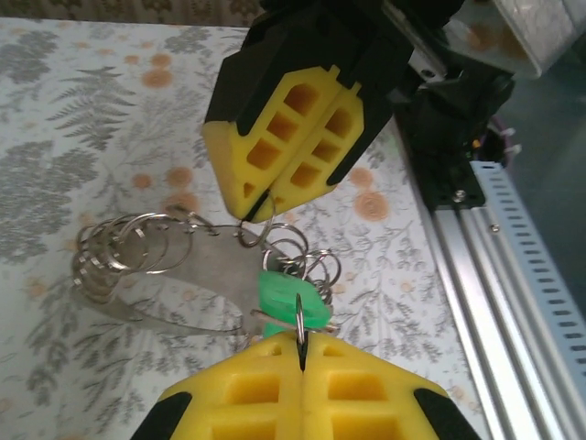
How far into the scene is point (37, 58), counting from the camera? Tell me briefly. Depth: 47.7 cm.
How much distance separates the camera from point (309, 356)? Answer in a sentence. I'd estimate 7.6 cm.
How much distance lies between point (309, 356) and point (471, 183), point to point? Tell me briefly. Looks like 39.1 cm.
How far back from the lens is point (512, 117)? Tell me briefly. Maybe 49.8 cm.
